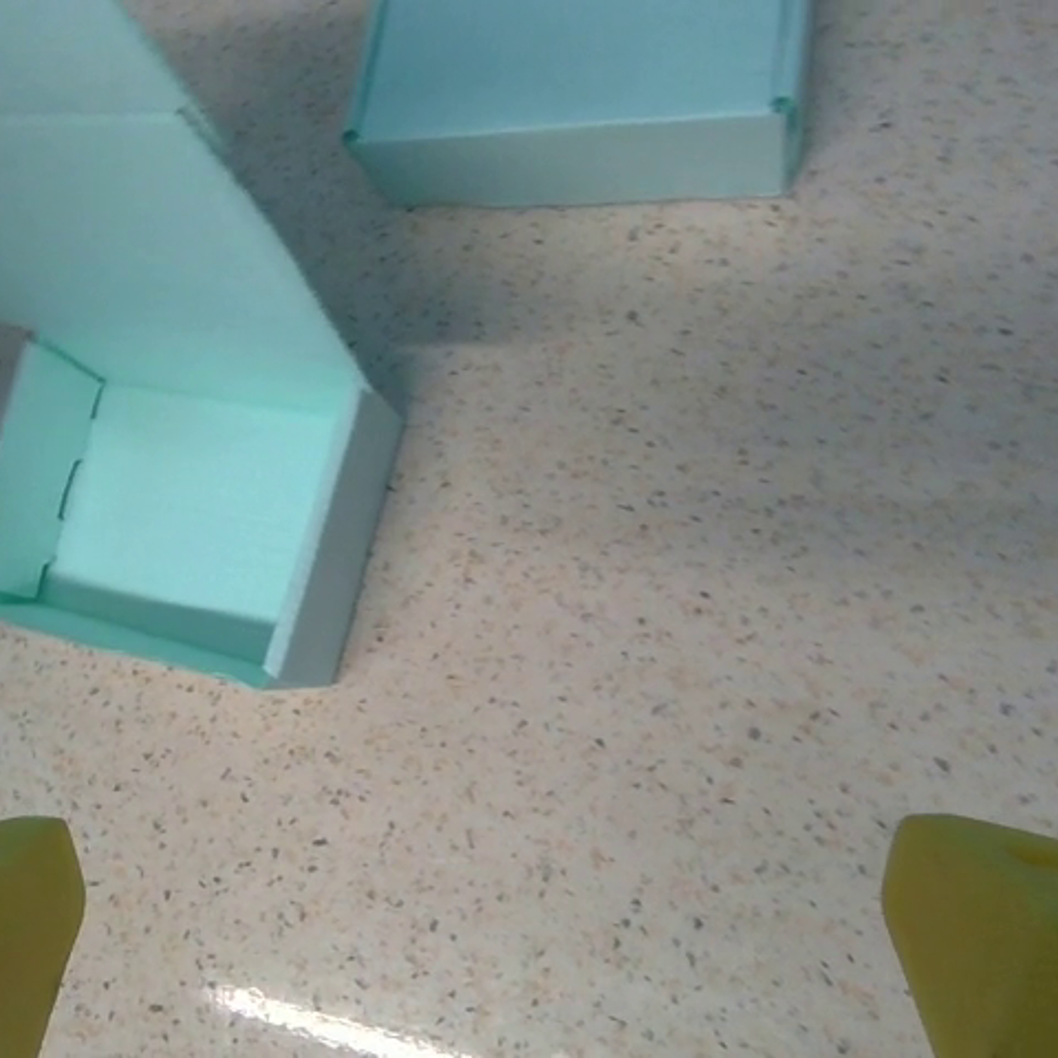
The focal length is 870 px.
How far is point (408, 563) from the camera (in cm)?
30.7
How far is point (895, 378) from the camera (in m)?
0.265
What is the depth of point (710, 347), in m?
0.287
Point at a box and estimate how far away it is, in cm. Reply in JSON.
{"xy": [490, 100], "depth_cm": 28.9}
